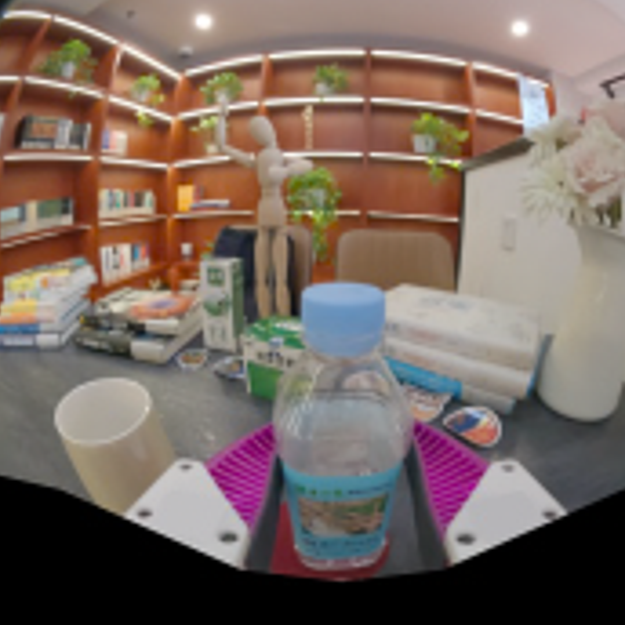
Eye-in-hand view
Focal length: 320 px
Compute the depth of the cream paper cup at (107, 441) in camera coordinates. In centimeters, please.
The depth of the cream paper cup at (107, 441) is 14.1 cm.

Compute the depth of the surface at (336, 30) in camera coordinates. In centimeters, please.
The depth of the surface at (336, 30) is 161.0 cm.

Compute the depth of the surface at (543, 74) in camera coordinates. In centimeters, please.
The depth of the surface at (543, 74) is 144.2 cm.

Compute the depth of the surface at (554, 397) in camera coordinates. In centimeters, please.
The depth of the surface at (554, 397) is 27.3 cm.

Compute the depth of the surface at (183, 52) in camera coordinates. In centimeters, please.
The depth of the surface at (183, 52) is 177.9 cm.

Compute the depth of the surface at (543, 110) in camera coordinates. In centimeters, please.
The depth of the surface at (543, 110) is 57.3 cm.

